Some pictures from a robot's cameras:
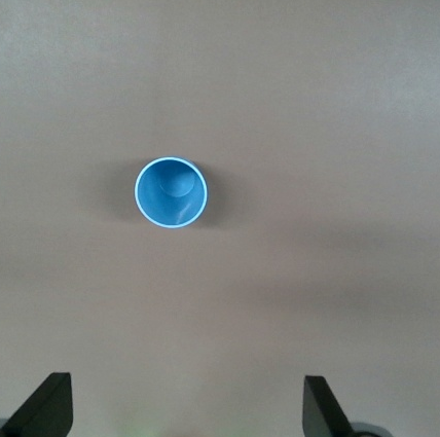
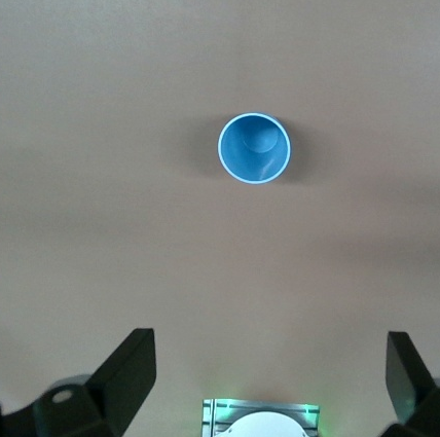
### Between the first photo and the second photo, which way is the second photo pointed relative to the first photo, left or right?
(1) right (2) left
(2)

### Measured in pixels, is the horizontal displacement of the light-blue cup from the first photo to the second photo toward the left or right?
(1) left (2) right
(2)

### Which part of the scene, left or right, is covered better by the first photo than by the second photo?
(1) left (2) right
(2)

